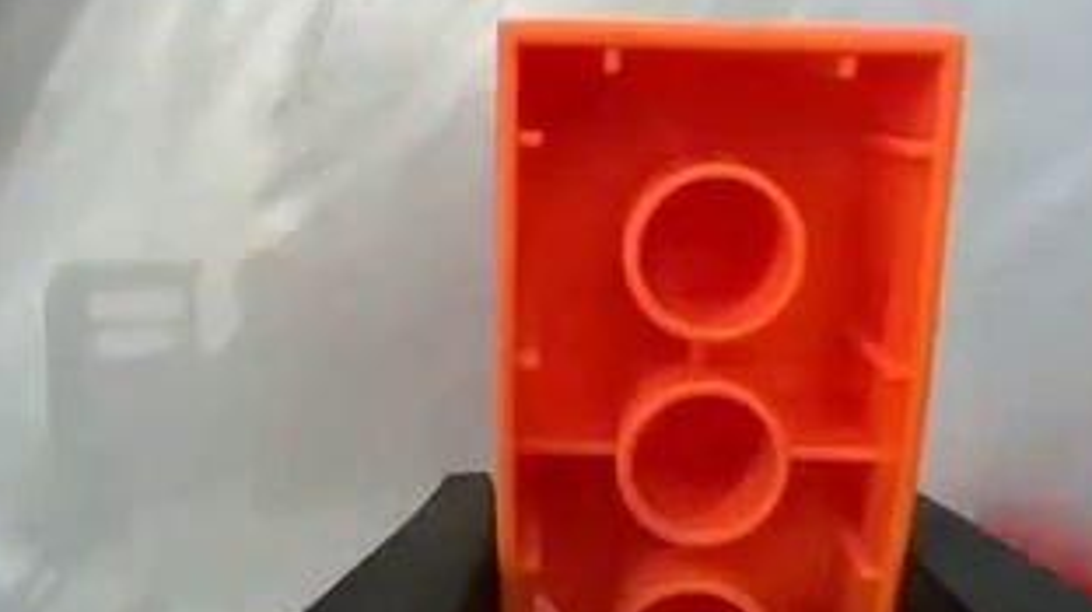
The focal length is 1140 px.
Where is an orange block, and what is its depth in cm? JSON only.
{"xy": [722, 152], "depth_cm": 8.3}
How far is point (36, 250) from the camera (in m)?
0.145
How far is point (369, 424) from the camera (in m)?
0.156
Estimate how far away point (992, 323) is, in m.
0.165
